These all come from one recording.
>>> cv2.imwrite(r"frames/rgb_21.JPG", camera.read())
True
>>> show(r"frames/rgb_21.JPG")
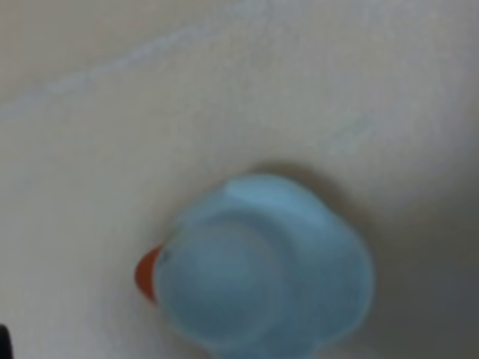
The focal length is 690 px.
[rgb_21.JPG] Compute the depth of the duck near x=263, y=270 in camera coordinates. ~17.4 centimetres
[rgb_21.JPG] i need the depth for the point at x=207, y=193 ~19.4 centimetres
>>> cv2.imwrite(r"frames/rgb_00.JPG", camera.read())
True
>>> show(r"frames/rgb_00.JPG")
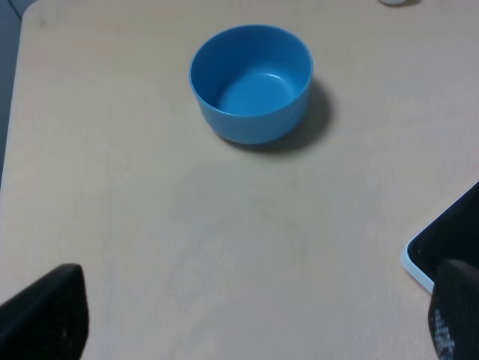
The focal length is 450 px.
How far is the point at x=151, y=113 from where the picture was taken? ~46.8 centimetres
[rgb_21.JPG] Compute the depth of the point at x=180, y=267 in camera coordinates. ~17.2 centimetres
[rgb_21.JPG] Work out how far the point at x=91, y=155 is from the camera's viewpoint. ~19.7 centimetres
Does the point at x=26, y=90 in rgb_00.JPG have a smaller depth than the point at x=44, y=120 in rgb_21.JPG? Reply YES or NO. NO
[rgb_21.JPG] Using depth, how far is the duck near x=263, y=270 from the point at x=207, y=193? ~3.2 centimetres
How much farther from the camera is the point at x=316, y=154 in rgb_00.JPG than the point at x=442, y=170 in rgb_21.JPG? 22.9 centimetres
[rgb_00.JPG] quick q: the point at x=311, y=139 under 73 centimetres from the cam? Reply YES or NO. YES
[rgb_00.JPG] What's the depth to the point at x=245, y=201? ~40.5 centimetres
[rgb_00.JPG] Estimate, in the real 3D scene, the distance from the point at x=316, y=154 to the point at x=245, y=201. ~8.2 centimetres
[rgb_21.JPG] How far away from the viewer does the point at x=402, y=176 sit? ~19.6 centimetres
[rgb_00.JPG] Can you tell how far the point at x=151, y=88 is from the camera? ~48.7 centimetres
